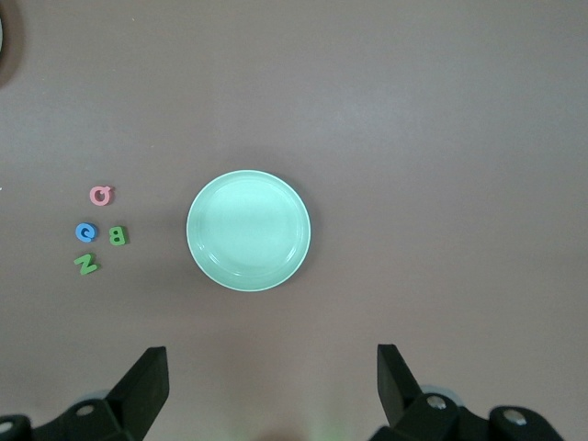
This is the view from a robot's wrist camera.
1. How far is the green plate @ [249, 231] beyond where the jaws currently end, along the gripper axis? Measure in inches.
Roughly 16.8 inches.
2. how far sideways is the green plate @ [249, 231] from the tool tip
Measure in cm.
6.2 centimeters to the left.
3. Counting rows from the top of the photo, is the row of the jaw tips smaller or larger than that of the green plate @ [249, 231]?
Larger.
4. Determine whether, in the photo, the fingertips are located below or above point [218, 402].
Above.
